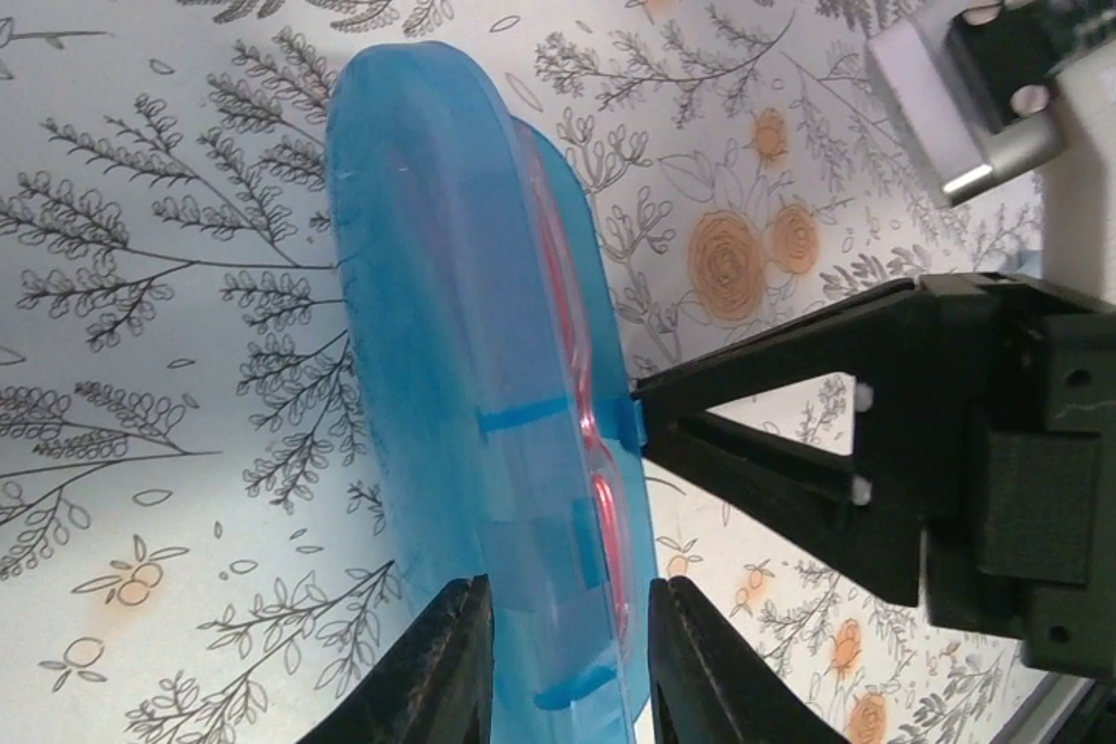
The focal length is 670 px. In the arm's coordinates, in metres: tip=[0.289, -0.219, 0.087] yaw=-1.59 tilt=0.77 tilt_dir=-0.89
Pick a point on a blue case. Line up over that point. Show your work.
Blue case: at (489, 355)
Where the gripper would land: (570, 612)
Gap right in the image ≈ -0.012 m
Gap up in the image ≈ 0.037 m
Image right, in the arm's axes = (cos(yaw), sin(yaw)) = (cos(-1.59), sin(-1.59)) = (-0.019, -1.000)
Image up, in the arm's axes = (-sin(yaw), cos(yaw)) = (1.000, -0.019)
Move = gap right · image right + gap up · image up = -0.012 · (-0.019, -1.000) + 0.037 · (1.000, -0.019) = (0.037, 0.011) m
Target = tip + move = (0.289, -0.219) + (0.037, 0.011) = (0.326, -0.208) m
Length of the move = √(0.037² + 0.011²) = 0.039 m
Already lined up (within 0.02 m)? 0.039 ≥ 0.02, so no
